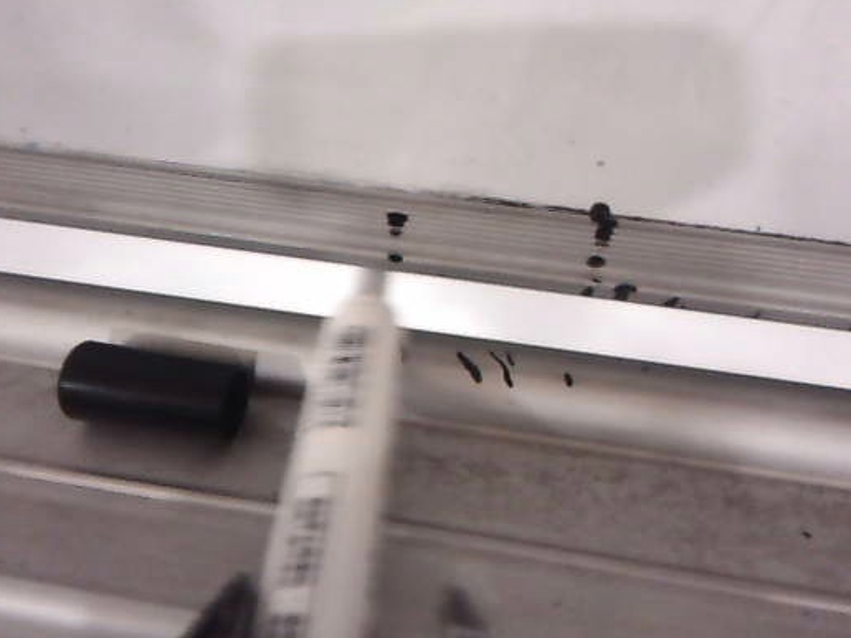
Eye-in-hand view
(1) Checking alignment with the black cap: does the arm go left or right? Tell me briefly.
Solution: Left for the black cap.
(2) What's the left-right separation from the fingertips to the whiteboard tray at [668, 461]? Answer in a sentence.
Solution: It's 5.7 centimeters right.
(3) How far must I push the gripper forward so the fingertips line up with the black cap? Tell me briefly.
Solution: Around 5.2 centimeters forward.
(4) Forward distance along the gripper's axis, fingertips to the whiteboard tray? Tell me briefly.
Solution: Around 4.7 centimeters forward.
